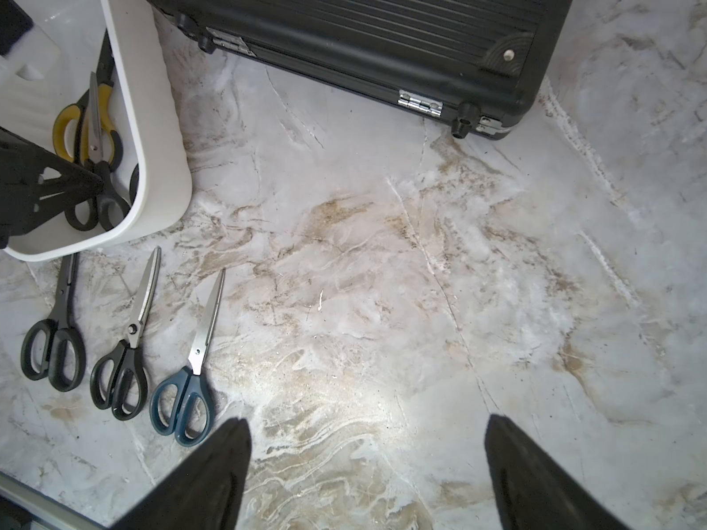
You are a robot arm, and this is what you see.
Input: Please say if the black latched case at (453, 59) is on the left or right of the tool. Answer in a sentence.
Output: Aligning the TCP with the black latched case requires a shift to the right.
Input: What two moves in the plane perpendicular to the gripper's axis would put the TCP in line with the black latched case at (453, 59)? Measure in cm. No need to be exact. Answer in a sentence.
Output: The sideways and vertical offset from the gripper's axis to the black latched case at (453, 59) is 5 cm to the right and 11 cm up.
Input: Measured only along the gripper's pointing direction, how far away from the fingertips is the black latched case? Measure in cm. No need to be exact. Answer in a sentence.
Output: Ignoring sideways offset, the black latched case is ahead of the fingertips along the tool axis by 16 cm.
